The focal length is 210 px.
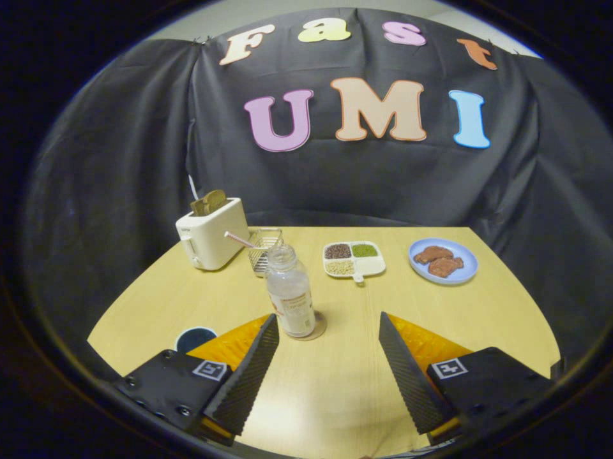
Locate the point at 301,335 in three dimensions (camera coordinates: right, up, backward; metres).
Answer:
(-0.015, -0.209, -0.320)

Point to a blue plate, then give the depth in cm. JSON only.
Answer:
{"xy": [457, 276], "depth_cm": 39.8}

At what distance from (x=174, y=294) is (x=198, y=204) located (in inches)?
12.10

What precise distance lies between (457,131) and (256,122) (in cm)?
85.3

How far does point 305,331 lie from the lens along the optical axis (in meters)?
0.319

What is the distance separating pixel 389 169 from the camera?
29.33 inches

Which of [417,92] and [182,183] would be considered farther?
[182,183]

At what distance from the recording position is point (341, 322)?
0.353m

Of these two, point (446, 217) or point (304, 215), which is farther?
point (304, 215)

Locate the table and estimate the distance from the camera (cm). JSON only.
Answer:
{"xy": [483, 319], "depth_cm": 27.3}

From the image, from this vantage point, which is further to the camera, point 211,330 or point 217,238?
point 217,238

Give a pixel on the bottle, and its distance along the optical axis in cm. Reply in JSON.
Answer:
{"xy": [291, 292], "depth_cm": 26.4}

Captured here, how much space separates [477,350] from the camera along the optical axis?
0.212m

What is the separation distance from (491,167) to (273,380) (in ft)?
3.266

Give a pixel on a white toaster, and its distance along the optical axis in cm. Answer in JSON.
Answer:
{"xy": [212, 240], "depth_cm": 52.9}

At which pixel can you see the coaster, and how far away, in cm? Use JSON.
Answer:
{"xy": [320, 330], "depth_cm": 34.0}

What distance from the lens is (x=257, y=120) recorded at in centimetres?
82.0

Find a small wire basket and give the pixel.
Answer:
(263, 247)

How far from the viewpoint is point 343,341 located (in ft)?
1.024

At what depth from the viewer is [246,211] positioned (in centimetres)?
107.7

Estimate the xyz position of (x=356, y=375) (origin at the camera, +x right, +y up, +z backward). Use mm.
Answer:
(68, -260, -241)

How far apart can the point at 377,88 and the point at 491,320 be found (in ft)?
3.030

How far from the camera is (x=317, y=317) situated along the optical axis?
14.68 inches
